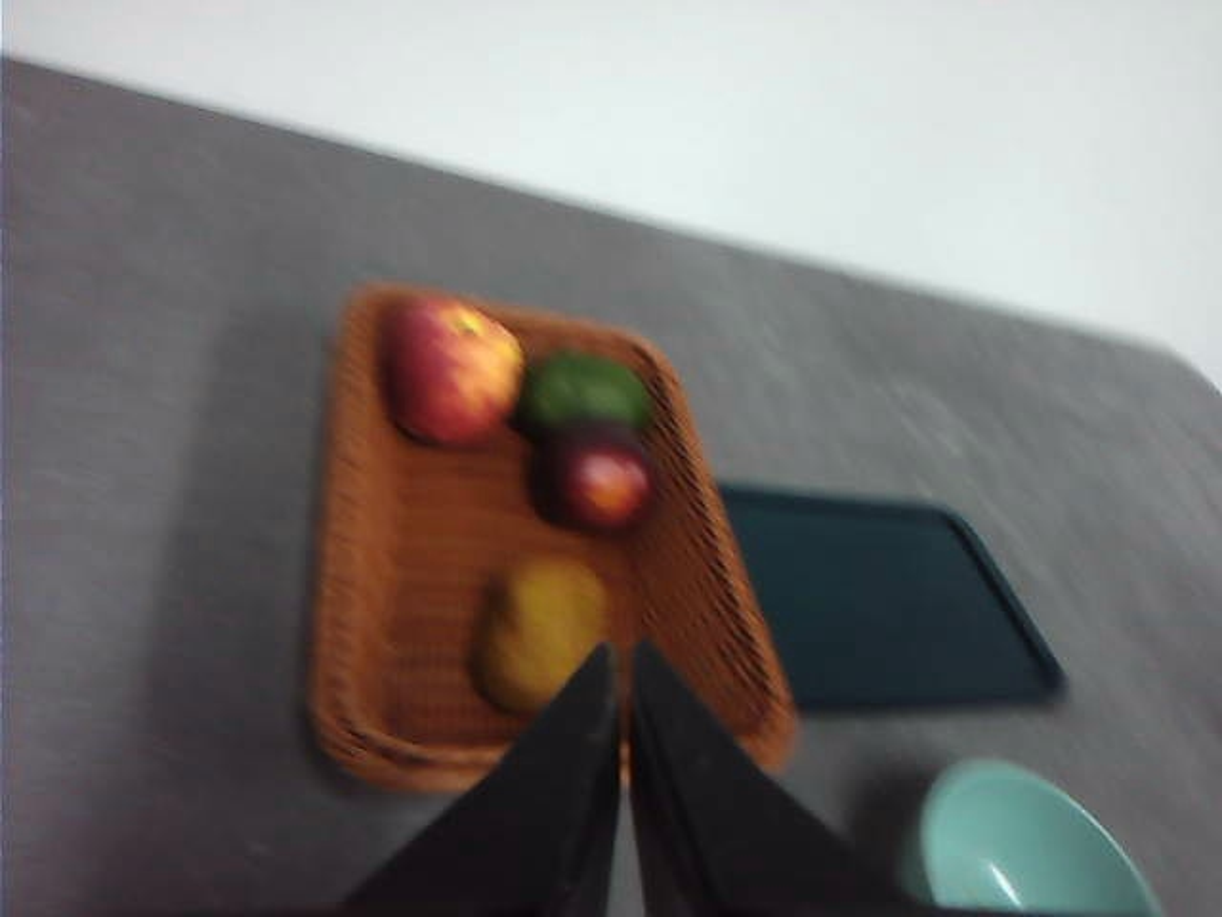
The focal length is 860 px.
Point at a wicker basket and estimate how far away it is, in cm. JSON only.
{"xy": [384, 633], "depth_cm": 38.0}
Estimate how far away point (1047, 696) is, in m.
0.54
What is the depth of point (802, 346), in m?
0.75
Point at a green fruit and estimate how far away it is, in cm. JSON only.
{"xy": [587, 392], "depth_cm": 48.0}
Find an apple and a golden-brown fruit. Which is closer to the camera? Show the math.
Apple: pixel (455, 369), depth: about 43.7 cm
Golden-brown fruit: pixel (539, 633), depth: about 36.1 cm
Comparison: 36.1 < 43.7
Closer: golden-brown fruit
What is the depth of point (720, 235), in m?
0.85
